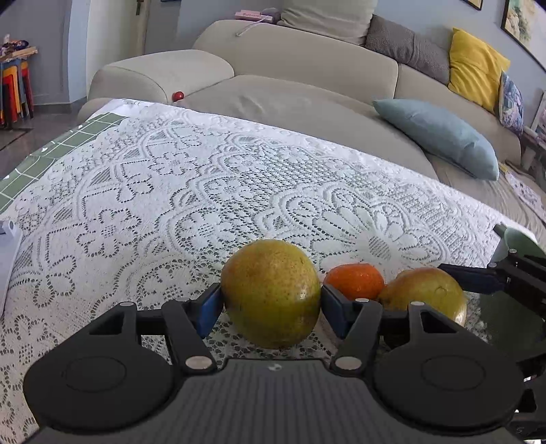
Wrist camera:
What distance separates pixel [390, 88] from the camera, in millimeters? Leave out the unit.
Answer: 970
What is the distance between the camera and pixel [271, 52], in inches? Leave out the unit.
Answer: 37.8
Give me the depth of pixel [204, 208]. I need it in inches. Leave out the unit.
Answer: 9.8
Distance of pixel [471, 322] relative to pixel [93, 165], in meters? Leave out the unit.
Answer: 0.497
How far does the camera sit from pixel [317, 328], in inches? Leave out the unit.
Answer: 6.9
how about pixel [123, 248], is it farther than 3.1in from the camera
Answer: yes
